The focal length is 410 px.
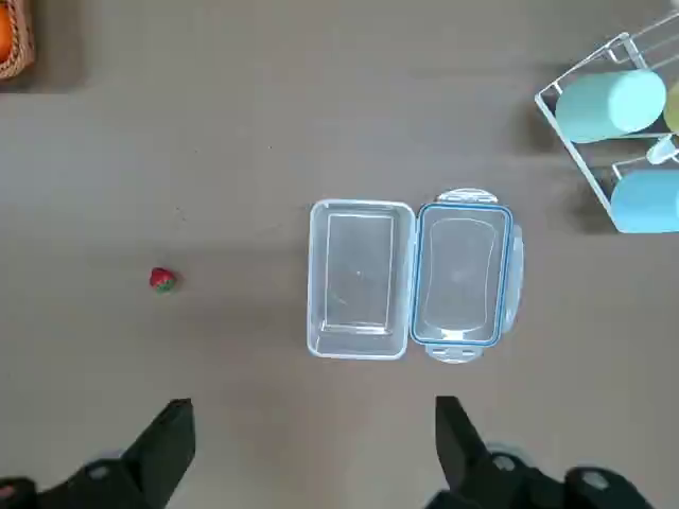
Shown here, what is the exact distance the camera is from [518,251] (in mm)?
562

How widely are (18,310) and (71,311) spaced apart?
7.8cm

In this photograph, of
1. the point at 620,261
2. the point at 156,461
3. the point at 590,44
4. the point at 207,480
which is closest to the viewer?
the point at 156,461

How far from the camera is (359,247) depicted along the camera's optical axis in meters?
0.575

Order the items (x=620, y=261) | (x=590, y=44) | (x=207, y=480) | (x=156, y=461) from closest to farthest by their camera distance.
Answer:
(x=156, y=461)
(x=590, y=44)
(x=620, y=261)
(x=207, y=480)

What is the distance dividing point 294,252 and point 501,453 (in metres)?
0.494

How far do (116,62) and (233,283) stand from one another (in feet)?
1.101

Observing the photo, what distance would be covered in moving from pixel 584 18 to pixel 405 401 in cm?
57.1

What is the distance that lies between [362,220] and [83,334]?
17.34 inches

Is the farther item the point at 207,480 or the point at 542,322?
the point at 207,480

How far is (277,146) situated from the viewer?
55.7 centimetres

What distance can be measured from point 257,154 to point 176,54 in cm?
16.7

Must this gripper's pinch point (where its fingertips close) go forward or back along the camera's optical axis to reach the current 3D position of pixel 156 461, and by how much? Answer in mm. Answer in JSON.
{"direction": "back", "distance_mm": 44}

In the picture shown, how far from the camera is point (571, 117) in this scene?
47.7 cm

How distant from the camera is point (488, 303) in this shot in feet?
1.897

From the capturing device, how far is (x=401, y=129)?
1.808 ft

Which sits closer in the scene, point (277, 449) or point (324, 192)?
point (324, 192)

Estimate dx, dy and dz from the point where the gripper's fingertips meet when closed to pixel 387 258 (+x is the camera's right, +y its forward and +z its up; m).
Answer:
(0.074, 0.421, 0.052)

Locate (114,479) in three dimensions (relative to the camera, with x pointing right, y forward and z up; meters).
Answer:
(-0.052, 0.094, -0.051)

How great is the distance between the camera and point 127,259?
1.909 feet

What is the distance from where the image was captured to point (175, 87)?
547 mm

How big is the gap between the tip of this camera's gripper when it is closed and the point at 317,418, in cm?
49.2

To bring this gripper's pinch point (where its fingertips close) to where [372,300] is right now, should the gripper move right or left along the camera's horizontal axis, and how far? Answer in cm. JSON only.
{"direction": "right", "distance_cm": 5.4}

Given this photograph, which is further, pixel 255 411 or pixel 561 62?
pixel 255 411

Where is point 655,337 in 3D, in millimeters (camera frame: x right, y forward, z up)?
(452, 586, -117)

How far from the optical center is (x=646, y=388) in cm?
59.7

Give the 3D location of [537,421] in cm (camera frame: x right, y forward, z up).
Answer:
(29.2, 60.6, -24.6)
